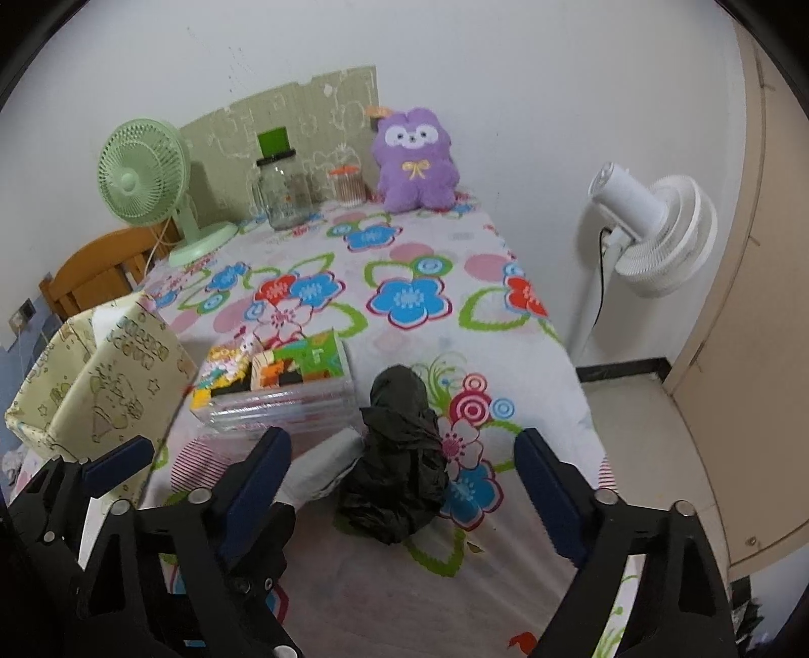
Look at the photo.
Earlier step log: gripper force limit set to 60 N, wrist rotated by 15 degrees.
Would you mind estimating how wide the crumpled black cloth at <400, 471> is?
About 4.4cm, judging by the image.
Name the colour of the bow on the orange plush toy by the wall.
The plush toy by the wall is purple, not orange, and its bow is yellow.
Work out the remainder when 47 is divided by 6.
5
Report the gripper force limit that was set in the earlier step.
The gripper force limit was set to 60 N.
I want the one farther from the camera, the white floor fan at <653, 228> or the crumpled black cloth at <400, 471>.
I'd go with the white floor fan.
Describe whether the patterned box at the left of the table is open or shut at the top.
Open at the top
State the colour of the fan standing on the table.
Light green
